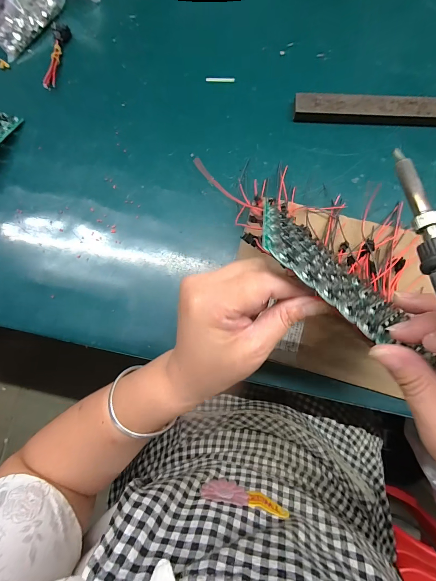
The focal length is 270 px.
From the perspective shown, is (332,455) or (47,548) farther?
(332,455)

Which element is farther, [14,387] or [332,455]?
[14,387]

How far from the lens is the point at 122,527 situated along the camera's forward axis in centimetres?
17.8

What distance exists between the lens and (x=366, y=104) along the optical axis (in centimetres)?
35.5

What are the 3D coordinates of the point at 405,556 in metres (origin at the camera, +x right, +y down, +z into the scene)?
(0.368, 0.524, 0.536)

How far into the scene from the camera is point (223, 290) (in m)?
0.164

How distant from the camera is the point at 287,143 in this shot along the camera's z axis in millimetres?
368

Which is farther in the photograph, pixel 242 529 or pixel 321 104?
pixel 321 104

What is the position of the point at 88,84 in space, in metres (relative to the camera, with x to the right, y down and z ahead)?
(-0.188, -0.300, 0.396)

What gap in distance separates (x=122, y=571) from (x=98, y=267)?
0.909 feet

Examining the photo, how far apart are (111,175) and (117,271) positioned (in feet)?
0.432

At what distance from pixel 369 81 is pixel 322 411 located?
1.571 feet

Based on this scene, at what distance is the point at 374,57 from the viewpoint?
392 millimetres

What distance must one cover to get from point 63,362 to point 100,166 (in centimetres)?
105.5

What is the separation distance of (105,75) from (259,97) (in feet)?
0.746

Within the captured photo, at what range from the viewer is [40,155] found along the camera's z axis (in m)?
0.371

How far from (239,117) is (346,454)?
1.583ft

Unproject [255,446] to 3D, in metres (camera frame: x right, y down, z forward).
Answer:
(0.043, 0.182, 0.316)

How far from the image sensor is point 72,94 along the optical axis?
0.395 meters

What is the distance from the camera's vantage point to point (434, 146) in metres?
0.360

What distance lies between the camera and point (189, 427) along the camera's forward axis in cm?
35.6

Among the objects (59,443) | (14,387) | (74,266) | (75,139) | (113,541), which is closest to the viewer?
(113,541)

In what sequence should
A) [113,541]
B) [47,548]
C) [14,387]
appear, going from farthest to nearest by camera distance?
[14,387] → [47,548] → [113,541]
